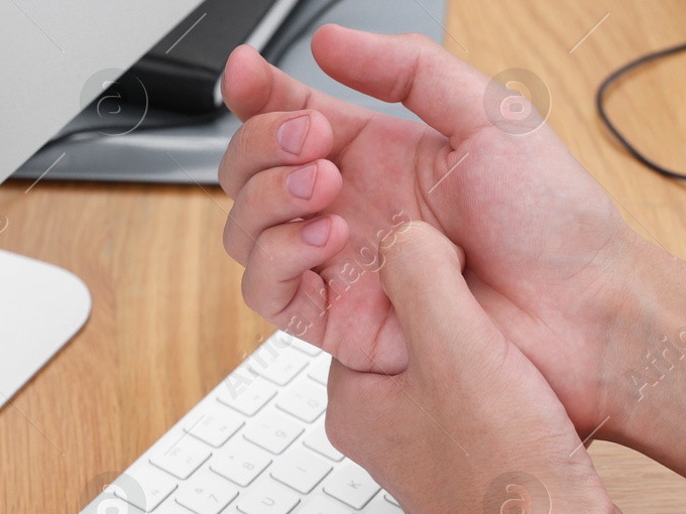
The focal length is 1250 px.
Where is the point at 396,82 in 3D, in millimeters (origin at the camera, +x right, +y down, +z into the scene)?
(30, -96, 694)

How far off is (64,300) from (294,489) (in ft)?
0.67

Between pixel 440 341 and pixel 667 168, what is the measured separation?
10.6 inches

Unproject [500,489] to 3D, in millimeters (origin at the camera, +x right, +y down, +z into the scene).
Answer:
(75, 110, 590)

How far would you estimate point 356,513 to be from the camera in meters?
0.62

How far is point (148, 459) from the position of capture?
25.3 inches

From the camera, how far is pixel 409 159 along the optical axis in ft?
2.39

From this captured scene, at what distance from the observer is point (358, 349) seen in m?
0.65

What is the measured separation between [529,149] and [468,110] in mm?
39

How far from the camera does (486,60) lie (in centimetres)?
88

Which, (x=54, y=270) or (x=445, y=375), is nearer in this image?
(x=445, y=375)

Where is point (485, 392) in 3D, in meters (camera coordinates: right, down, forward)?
(0.07, 0.07, 0.62)

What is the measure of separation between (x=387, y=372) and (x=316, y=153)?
120mm

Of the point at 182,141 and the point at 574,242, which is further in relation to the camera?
the point at 182,141

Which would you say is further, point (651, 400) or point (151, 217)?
point (151, 217)

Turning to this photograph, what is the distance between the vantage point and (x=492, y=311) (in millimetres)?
699

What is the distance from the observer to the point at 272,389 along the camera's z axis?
2.23 feet

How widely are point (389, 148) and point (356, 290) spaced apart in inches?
4.1

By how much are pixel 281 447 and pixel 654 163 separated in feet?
1.06

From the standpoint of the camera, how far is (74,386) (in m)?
0.70

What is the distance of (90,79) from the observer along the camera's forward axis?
68 cm
